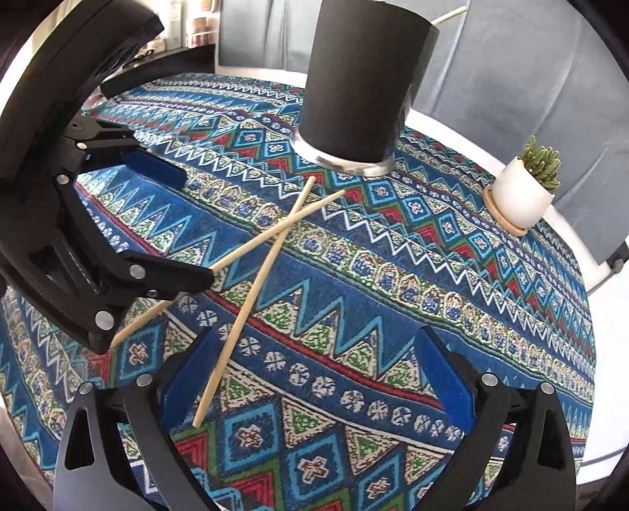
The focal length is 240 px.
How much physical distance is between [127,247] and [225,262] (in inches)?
3.15

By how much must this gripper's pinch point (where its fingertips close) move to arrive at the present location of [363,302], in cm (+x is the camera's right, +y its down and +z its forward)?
(2.8, -1.2, 1.3)

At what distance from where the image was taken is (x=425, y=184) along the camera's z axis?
233 millimetres

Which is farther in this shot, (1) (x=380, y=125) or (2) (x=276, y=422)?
(1) (x=380, y=125)

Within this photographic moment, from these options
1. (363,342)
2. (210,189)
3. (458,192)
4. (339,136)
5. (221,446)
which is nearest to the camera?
(221,446)

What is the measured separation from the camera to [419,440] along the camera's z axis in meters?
0.098

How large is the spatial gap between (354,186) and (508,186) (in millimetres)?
194

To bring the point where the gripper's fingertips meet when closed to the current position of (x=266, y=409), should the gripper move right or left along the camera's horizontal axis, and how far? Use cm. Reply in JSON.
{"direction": "left", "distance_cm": 2.4}

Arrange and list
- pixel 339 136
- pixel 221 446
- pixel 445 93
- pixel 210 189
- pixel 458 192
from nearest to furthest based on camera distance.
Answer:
1. pixel 221 446
2. pixel 210 189
3. pixel 339 136
4. pixel 458 192
5. pixel 445 93

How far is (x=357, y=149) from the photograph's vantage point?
20.2 cm

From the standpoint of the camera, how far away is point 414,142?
291mm

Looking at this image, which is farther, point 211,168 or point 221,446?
point 211,168

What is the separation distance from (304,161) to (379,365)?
184 millimetres

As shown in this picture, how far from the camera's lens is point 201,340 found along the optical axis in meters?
0.095

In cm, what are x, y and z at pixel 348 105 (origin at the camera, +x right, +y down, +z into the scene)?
(2.9, -13.1, 17.1)

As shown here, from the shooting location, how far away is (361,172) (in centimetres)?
21.5

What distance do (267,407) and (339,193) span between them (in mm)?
163

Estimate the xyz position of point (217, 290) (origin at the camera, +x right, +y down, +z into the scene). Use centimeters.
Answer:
(-5.5, 1.6, 13.1)

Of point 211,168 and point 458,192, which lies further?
point 458,192

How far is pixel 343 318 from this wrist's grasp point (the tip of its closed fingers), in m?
0.017

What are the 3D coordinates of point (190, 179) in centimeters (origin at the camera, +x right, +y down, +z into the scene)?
(-10.5, -7.0, 17.9)

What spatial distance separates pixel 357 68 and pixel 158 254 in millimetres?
200

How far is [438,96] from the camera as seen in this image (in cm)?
33.0

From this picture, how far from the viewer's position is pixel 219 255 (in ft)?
0.472

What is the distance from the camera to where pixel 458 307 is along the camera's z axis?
0.150 m

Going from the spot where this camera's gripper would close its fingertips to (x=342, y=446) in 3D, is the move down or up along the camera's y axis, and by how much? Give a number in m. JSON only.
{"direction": "down", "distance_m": 0.055}

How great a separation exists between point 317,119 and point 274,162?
0.057m
